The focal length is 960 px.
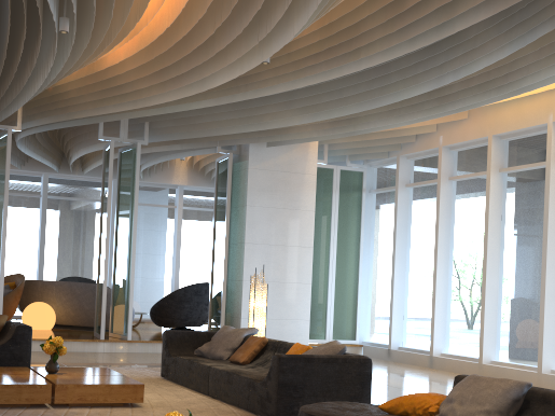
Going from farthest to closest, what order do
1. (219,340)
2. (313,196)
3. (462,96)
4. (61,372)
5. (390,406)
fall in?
(313,196)
(462,96)
(219,340)
(61,372)
(390,406)

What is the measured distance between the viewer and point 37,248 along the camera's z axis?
2225cm

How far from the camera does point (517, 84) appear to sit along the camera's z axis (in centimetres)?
1066

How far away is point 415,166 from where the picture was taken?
16191 millimetres

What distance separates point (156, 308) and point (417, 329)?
574 centimetres

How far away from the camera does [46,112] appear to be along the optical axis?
1491 centimetres

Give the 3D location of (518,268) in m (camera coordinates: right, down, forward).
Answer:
(3.39, 0.85, 13.22)

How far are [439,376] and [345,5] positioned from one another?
5958 millimetres

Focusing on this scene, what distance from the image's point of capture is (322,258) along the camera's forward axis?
669 inches

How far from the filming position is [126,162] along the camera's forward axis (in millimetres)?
16213

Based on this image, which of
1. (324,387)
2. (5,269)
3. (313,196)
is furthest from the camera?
(5,269)

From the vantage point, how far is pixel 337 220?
1712 cm

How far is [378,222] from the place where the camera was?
680 inches

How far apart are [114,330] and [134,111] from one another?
411 centimetres

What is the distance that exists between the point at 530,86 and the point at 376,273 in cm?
703

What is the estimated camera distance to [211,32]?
10.1m

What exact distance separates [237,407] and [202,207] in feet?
49.4

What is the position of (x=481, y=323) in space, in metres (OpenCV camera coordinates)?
(2.94, 1.67, 13.58)

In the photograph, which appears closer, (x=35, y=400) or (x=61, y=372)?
(x=35, y=400)

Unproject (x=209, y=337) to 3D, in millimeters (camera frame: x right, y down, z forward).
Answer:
(-814, 1564, 11490)

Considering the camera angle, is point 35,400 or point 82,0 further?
point 82,0

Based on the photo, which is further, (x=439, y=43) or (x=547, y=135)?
(x=547, y=135)

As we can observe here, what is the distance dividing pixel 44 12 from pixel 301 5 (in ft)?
15.0
